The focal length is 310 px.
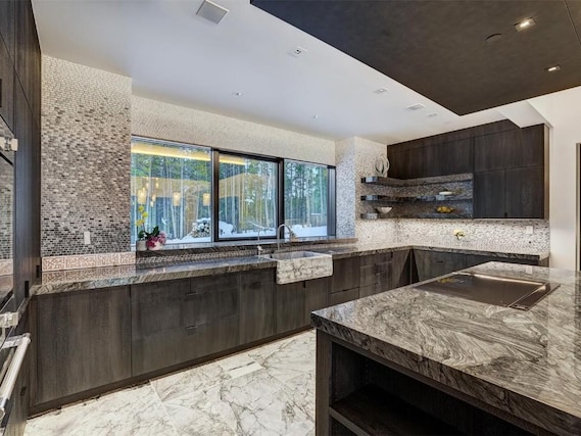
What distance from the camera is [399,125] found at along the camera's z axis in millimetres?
4415

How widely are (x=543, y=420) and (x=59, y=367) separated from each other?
262 centimetres

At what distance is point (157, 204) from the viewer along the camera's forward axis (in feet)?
11.5

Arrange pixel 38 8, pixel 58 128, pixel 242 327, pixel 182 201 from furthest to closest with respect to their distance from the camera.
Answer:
pixel 182 201 → pixel 242 327 → pixel 58 128 → pixel 38 8

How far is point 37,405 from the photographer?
203 centimetres

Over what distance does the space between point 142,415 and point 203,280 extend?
1.03 meters

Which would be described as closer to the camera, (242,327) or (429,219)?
(242,327)

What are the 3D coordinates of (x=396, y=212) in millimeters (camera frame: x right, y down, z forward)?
(1956, -94, 5699)

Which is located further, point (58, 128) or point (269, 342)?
point (269, 342)

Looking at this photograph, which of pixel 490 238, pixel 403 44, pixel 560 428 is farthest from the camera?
pixel 490 238

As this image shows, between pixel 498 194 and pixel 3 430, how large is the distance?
5.34 meters

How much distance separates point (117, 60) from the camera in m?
2.48

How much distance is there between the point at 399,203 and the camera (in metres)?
5.70

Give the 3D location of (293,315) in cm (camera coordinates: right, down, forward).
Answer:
(3, 106, 336)

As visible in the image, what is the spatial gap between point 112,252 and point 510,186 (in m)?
4.98

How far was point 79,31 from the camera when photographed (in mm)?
2101

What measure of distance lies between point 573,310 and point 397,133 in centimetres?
389

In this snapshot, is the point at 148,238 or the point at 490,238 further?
the point at 490,238

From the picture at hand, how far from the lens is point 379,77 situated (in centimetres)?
282

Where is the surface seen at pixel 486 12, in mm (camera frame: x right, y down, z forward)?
(770, -807, 1220)

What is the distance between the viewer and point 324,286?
3661 millimetres

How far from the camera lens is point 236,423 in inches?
78.9

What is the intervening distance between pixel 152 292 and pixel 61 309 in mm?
585
